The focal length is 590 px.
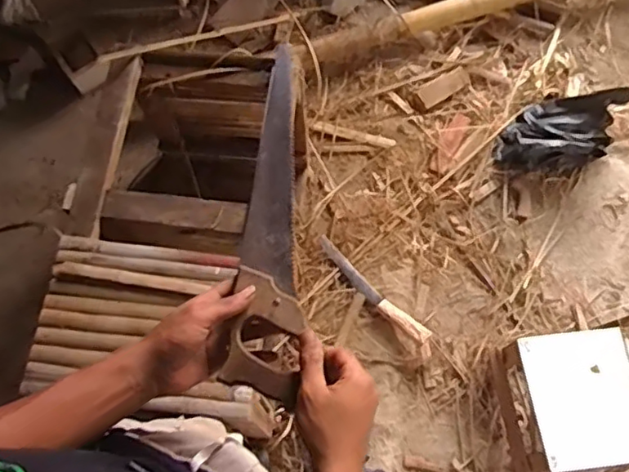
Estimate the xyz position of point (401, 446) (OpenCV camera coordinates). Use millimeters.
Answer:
(215, 520, 1470)

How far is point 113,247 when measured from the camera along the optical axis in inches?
44.49

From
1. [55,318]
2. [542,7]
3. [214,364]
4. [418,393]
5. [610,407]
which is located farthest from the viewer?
[542,7]

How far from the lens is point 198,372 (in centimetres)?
57.5

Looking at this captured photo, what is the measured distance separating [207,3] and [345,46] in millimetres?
500

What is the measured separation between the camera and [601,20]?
6.254 ft

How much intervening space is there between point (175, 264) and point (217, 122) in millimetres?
512

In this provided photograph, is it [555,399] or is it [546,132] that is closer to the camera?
[555,399]

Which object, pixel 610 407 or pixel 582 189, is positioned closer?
pixel 610 407

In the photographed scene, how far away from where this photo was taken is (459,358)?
5.015 ft

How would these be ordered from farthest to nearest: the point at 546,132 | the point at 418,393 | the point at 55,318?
the point at 546,132, the point at 418,393, the point at 55,318

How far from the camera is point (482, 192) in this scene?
5.553ft

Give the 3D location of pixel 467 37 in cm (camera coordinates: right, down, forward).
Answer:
(47.6, -61.6, 185.0)

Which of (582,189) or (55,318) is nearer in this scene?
(55,318)

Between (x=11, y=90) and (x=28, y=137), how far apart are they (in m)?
0.169

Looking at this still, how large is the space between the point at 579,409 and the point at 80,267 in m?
1.086

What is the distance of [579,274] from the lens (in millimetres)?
1625

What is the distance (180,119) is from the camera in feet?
4.922

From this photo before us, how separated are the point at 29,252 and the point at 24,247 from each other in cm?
3.0

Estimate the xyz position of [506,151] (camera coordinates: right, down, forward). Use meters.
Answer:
(0.543, -0.240, 1.687)

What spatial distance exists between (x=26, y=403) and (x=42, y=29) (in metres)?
1.672

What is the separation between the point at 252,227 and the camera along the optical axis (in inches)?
24.27

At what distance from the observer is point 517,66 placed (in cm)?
182.3
